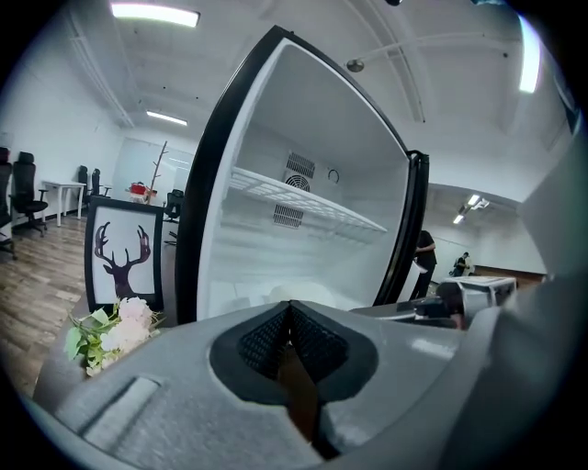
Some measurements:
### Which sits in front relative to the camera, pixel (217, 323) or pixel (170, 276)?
pixel (217, 323)

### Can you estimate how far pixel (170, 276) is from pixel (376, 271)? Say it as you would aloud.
fifty-six centimetres

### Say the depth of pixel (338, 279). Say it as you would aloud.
forty-one centimetres

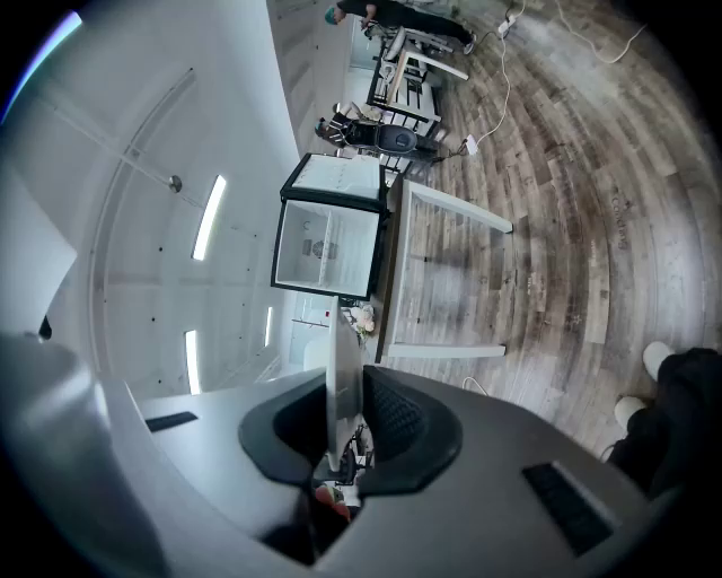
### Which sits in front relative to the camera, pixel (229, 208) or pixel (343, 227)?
pixel (343, 227)

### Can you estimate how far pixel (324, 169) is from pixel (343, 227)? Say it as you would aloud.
thirty-two centimetres

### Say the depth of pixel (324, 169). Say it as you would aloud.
seventy-four centimetres

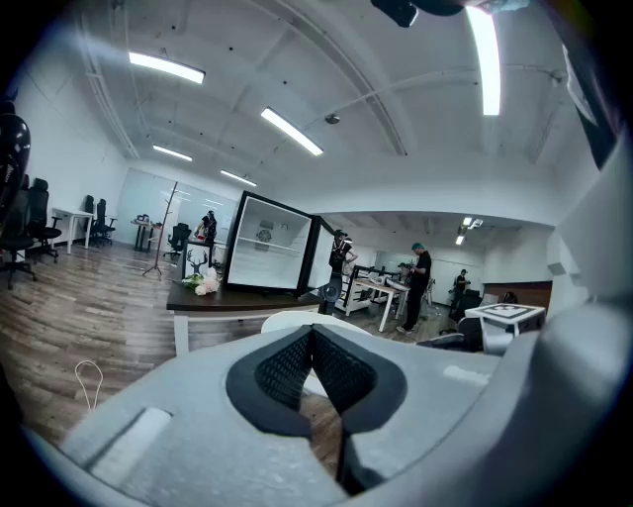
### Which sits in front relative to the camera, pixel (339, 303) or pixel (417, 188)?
pixel (417, 188)

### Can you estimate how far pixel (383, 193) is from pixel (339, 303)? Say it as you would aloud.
two hundred forty-two centimetres

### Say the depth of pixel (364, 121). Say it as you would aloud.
two hundred ten centimetres

